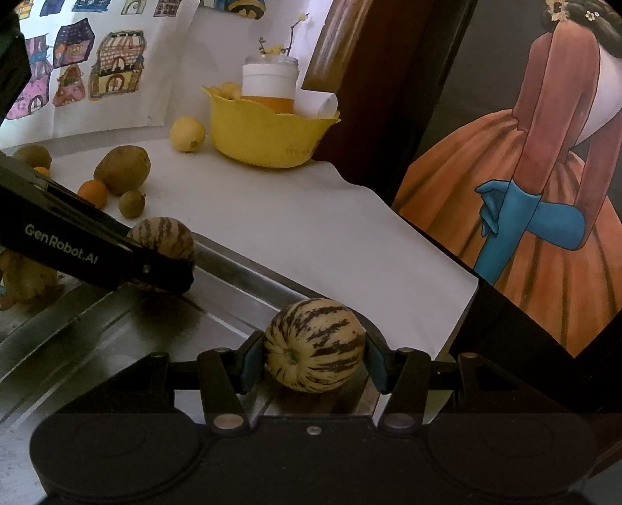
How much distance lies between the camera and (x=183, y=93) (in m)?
0.37

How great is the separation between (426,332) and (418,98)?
539mm

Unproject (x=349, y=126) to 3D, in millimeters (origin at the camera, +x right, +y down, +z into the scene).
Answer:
(70, -278, 521)

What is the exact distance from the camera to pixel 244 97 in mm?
358

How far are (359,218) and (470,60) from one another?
1.497 feet

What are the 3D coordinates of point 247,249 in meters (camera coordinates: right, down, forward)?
(-0.059, -0.016, 0.256)

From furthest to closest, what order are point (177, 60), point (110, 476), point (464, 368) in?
1. point (177, 60)
2. point (464, 368)
3. point (110, 476)

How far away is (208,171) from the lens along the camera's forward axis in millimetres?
355

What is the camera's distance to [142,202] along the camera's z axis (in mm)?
236

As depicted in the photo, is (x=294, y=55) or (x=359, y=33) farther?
(x=294, y=55)

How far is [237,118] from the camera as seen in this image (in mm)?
332

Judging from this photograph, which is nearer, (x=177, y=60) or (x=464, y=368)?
(x=464, y=368)

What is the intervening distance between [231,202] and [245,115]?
120 mm

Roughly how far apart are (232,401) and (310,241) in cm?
24.2

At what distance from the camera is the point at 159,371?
73 millimetres

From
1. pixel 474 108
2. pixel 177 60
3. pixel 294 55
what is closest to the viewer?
pixel 177 60

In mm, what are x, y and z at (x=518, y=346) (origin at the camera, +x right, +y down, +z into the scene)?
(482, 186, 545)

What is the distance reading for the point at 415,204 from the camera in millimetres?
634

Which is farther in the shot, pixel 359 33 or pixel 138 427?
pixel 359 33

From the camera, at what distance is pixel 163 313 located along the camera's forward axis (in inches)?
6.85

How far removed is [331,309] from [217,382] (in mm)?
67

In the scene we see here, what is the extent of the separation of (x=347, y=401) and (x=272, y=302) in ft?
0.30

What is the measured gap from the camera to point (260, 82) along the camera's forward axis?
33.8 cm
